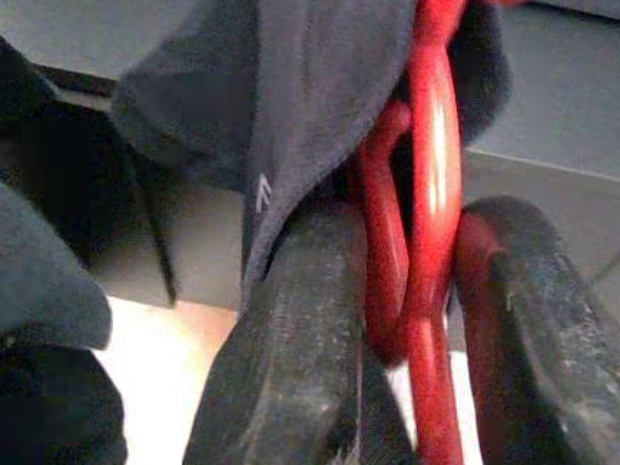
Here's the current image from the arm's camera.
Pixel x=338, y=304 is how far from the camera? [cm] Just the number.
6.5
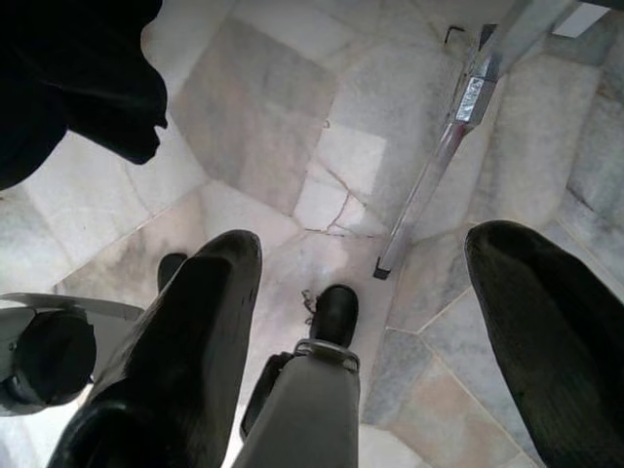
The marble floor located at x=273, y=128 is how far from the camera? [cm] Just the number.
67.4
